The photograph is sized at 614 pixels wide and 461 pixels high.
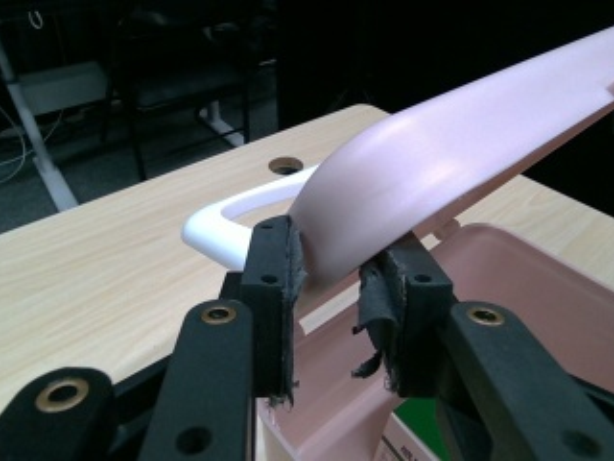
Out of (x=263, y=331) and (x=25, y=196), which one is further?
(x=25, y=196)

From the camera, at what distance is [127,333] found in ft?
1.21

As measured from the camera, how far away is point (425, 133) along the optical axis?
0.09m

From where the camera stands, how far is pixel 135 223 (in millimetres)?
483

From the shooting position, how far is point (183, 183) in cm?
55.0

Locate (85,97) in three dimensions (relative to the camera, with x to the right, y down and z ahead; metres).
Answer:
(-0.810, -0.488, 1.489)

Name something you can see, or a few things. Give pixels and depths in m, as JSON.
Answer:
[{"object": "lid", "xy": [465, 145], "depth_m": 0.090}]

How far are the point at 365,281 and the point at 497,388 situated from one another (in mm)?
38

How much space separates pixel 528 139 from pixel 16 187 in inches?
72.26

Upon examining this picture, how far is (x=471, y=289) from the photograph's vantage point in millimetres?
330

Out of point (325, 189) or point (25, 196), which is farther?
point (25, 196)

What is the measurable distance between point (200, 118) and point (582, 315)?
1.91 meters

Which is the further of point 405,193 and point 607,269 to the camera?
point 607,269

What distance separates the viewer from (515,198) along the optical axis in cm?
54.9

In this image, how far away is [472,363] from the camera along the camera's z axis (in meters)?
0.06

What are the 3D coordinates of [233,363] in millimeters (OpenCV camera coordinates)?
(-10, 19, 58)

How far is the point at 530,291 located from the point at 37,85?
1615mm

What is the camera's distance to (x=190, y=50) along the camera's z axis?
1.44 metres
